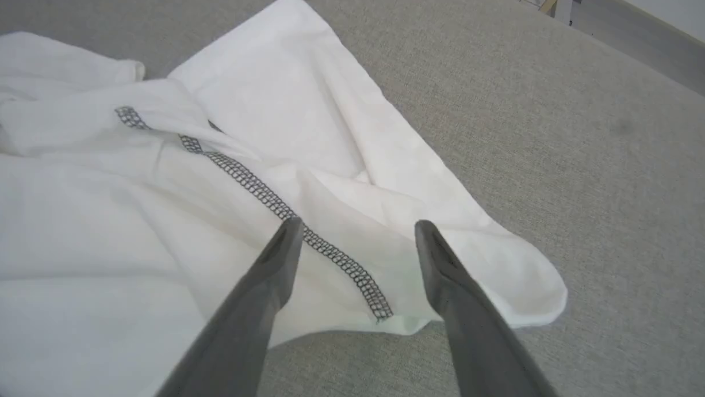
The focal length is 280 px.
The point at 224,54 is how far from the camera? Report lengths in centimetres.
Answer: Maybe 17.7 cm.
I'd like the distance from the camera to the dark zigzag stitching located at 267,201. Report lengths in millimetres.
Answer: 135 mm or so.
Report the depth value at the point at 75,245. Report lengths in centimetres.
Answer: Close to 12.1 cm.
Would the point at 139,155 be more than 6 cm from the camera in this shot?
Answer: yes
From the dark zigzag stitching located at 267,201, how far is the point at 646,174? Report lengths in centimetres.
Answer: About 25.9 cm apart.
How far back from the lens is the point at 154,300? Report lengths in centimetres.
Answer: The point at 154,300 sits about 12.6 cm away.
